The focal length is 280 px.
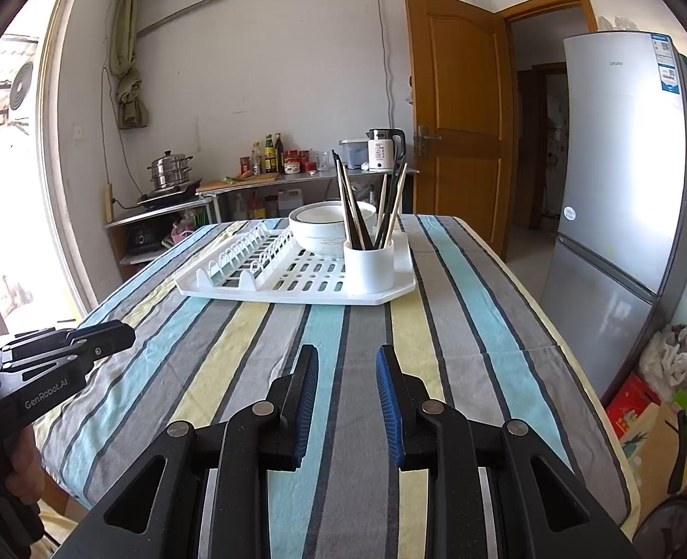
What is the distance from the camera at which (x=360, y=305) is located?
0.37 m

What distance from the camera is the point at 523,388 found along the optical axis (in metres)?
0.22

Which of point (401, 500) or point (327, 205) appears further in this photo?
point (327, 205)

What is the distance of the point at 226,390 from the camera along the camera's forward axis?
24.6 cm

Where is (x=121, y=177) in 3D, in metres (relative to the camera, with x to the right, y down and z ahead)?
(-1.450, -0.668, 1.340)

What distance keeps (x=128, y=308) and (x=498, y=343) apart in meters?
0.56

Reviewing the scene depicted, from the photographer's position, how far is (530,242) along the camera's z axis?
2.44m

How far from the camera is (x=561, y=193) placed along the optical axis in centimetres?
271.5

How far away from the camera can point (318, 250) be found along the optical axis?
46.9 cm

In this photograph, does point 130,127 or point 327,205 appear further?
point 130,127

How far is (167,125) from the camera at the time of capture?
1.45 meters

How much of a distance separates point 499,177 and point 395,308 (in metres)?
1.79

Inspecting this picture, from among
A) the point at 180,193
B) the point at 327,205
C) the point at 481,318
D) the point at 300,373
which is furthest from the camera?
the point at 180,193

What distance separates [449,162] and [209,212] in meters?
1.42

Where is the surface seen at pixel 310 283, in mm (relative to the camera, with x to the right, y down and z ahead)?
(-49, 6, 420)

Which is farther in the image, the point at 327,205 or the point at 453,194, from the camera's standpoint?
the point at 453,194

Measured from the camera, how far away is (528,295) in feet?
1.19

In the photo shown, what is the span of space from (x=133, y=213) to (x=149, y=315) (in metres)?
1.38

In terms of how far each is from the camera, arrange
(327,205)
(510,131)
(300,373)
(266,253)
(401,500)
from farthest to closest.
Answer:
1. (510,131)
2. (327,205)
3. (266,253)
4. (401,500)
5. (300,373)

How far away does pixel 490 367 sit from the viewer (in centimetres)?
25.4

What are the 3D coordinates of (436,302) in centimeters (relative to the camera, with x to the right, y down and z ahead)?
(12.6, 3.1, 36.8)

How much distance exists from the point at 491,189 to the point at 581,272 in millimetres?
1144

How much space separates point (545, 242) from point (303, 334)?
311.4 cm
